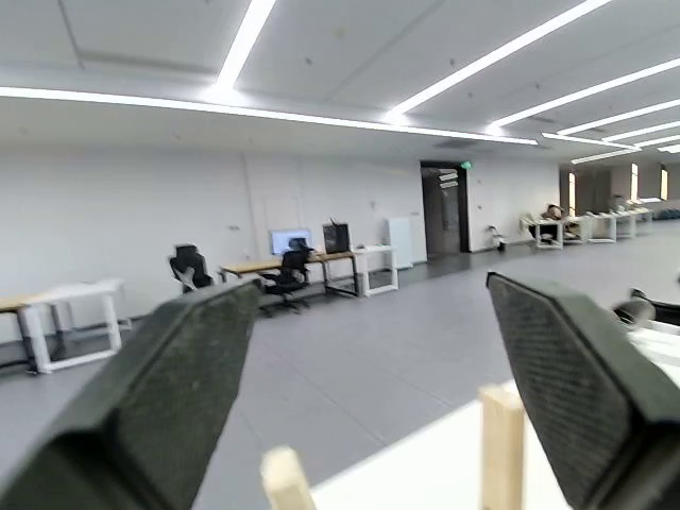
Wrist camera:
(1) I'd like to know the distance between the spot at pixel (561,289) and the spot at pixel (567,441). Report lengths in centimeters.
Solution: 3.1 centimeters
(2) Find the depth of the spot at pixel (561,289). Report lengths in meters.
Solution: 0.071 meters
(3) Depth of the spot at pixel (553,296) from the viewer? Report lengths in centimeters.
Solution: 6.8 centimeters
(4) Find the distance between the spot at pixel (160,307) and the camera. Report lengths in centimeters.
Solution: 6.9 centimeters
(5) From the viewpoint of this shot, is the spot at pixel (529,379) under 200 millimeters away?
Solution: Yes
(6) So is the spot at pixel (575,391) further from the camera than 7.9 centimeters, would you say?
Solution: No
